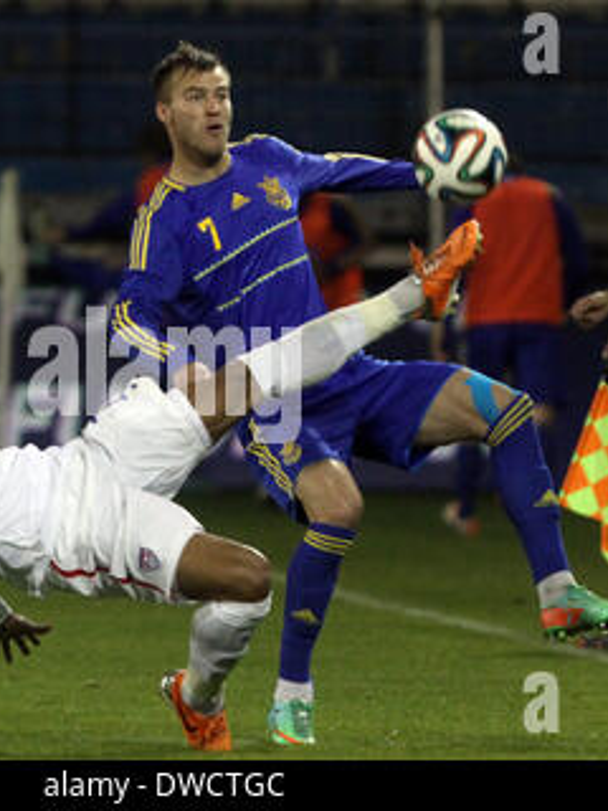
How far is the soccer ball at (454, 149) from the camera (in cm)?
1314.8
